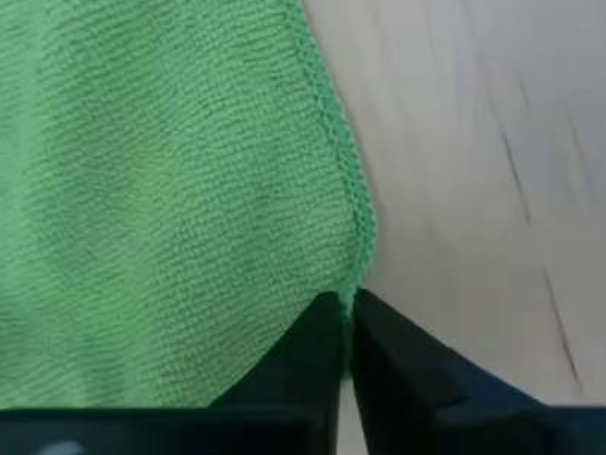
Please report the distance between the lens and the point at (567, 107).
Answer: The camera is 9.9 cm from the point at (567, 107).
How far into the scene is the point at (391, 201), counting from the camera?
Answer: Estimated at 10.5 cm.
Quick check: how far is the point at (457, 228) from the point at (211, 121)?
Answer: Around 5.8 cm, point to point.
How long would a straight line from the point at (226, 126) to the point at (68, 0) be?
Answer: Straight line: 4.5 cm.
How much distance separates the camera from the point at (457, 228)?
Answer: 10.4 cm.
Looking at this photo, what's the depth of the point at (276, 8)?
Answer: It's 10.6 cm away.
Is the point at (226, 126) in excess of 6 cm from the lens?
Answer: yes
